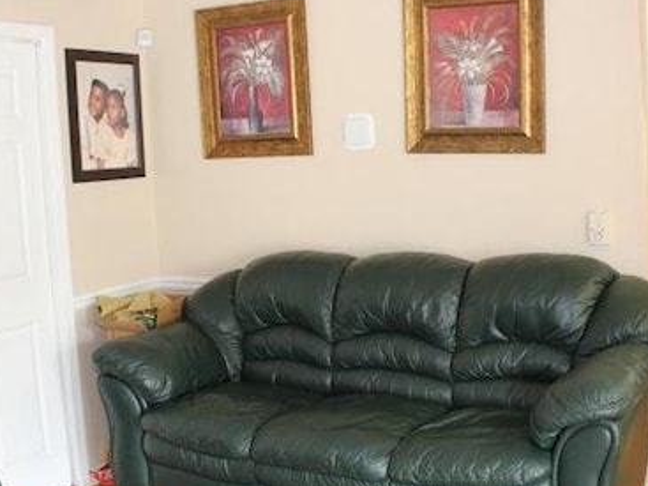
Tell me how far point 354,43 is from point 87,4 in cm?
127

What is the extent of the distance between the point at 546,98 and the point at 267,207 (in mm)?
1471

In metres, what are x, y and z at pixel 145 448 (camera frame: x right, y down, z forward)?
(-0.69, 0.79, 3.71)

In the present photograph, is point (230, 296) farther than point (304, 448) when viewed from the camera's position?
Yes

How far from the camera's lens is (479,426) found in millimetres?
3186

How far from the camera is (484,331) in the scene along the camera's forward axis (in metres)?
3.54

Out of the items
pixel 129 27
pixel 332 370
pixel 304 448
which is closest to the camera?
pixel 304 448

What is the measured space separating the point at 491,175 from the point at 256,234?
1251 millimetres

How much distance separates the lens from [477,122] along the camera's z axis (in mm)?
3818

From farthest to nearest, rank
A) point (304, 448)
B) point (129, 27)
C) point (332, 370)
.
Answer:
point (129, 27) → point (332, 370) → point (304, 448)

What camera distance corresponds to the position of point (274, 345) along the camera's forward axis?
4.00 meters

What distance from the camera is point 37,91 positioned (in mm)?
4128

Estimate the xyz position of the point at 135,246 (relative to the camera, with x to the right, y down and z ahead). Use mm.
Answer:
(-930, 15, 4674)

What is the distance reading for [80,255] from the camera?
435 cm

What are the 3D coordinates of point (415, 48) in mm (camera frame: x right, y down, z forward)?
(391, -826, 3917)

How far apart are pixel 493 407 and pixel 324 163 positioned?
143 cm

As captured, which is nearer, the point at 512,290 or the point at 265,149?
the point at 512,290

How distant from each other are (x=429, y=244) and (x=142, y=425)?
4.59ft

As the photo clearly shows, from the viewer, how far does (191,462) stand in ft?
11.7

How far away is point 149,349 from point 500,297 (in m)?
1.40

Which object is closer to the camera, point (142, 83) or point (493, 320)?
point (493, 320)

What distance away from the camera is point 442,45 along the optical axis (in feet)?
12.7

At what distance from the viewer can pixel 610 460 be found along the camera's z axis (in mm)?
2819
